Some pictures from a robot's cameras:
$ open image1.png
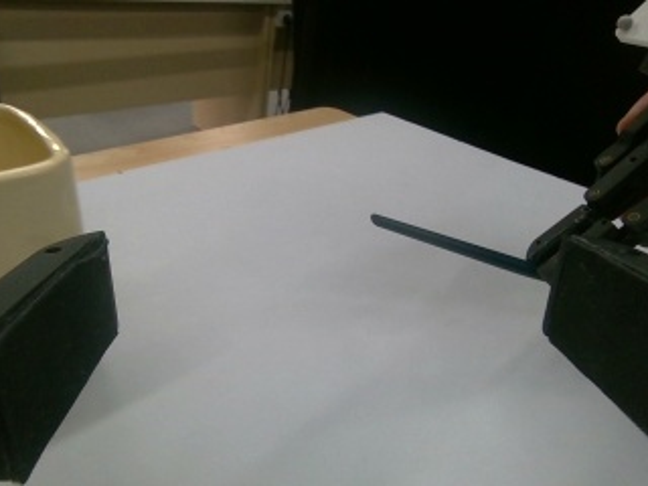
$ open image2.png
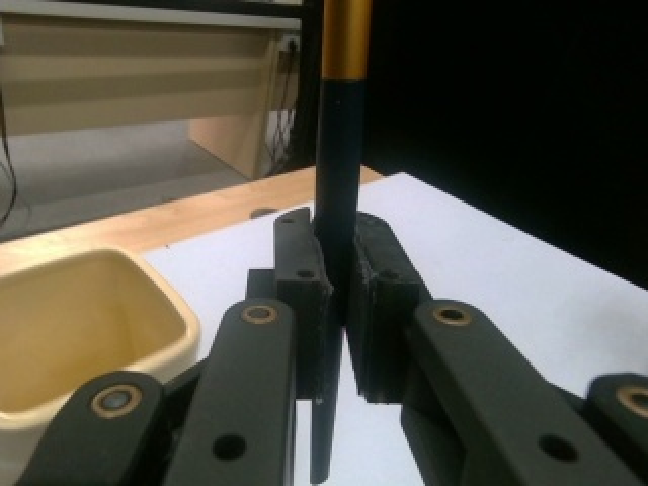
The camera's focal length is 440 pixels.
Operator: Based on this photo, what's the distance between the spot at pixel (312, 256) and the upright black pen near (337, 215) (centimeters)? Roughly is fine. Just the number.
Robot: 1
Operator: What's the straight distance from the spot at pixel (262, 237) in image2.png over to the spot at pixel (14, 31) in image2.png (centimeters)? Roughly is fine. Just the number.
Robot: 127
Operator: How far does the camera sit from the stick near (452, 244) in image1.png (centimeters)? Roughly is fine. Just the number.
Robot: 22
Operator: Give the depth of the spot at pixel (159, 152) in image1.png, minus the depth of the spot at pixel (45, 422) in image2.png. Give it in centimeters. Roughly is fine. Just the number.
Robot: 35
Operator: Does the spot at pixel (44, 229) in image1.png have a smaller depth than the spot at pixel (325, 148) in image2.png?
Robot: nope
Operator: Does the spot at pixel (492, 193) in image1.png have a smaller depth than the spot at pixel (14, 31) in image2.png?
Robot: yep
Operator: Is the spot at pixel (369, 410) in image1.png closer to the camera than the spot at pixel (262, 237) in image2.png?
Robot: yep
